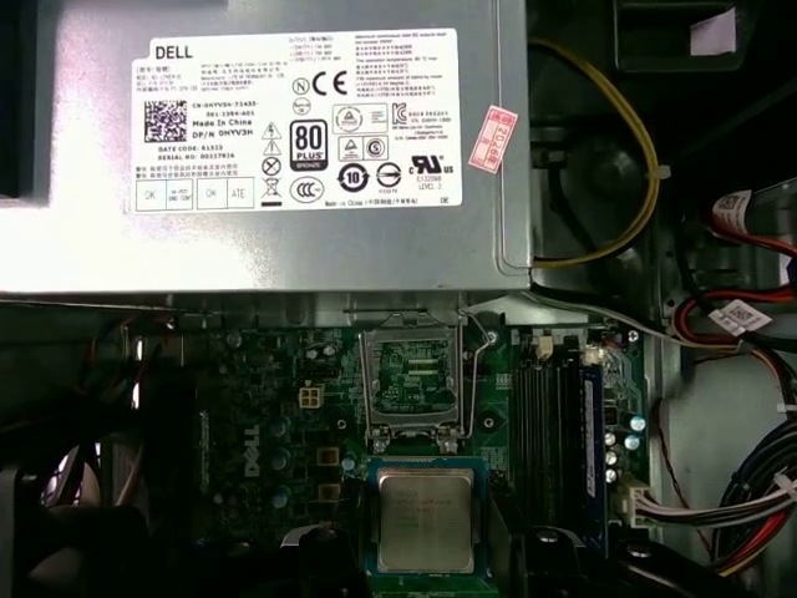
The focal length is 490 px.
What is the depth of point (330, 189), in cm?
11.4
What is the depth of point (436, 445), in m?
0.25
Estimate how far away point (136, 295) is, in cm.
11.8
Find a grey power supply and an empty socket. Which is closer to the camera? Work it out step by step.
Grey power supply: at (250, 249), depth ≈ 11.4 cm
Empty socket: at (411, 380), depth ≈ 25.4 cm
Depths: 11.4 < 25.4
Closer: grey power supply
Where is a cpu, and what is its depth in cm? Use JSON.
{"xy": [426, 521], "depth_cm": 15.1}
